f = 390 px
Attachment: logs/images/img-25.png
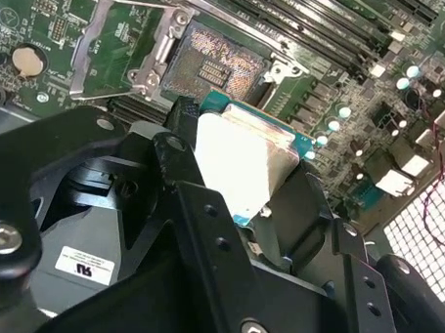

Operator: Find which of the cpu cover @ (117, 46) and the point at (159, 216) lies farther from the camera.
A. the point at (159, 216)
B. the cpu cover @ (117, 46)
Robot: B
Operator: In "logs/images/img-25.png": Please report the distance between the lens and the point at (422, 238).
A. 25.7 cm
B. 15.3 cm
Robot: A
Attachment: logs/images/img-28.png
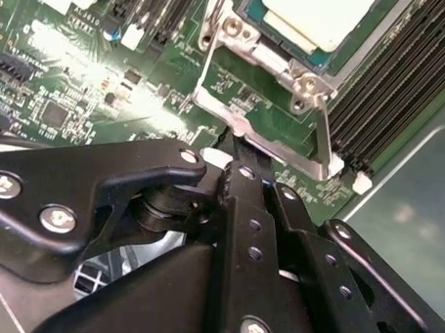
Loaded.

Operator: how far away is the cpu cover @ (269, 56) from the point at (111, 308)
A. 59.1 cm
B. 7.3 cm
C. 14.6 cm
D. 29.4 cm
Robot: C
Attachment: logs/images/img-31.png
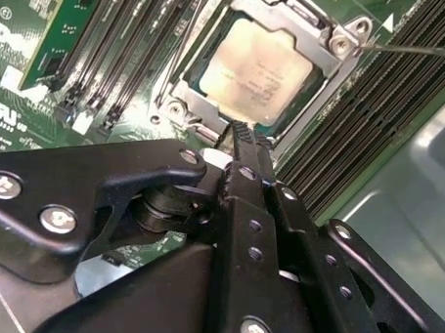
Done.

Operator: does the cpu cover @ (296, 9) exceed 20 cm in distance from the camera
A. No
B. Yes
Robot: A
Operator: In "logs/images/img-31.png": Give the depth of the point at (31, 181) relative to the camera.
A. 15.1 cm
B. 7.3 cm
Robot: B
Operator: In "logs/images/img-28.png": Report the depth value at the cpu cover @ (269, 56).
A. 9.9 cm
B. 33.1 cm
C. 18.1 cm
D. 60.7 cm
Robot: C
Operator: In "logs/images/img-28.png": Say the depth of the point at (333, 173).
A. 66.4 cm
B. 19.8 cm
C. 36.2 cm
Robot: B
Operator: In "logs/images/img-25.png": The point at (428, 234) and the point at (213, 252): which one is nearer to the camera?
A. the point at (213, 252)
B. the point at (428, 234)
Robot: A
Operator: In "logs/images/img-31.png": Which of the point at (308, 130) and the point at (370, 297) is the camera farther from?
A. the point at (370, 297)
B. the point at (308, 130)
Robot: B
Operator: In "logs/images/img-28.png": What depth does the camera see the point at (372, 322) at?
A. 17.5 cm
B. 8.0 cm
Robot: B
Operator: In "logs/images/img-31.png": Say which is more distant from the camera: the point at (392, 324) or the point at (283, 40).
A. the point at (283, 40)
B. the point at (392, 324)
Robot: A
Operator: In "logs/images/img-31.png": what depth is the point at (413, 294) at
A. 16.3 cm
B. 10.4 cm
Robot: B
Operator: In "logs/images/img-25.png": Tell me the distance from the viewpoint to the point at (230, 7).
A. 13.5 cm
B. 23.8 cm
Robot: B
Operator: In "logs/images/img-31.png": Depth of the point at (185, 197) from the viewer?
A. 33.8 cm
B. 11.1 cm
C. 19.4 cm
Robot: B
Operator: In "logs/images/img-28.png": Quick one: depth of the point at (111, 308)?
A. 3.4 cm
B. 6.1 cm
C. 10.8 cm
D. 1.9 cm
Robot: B
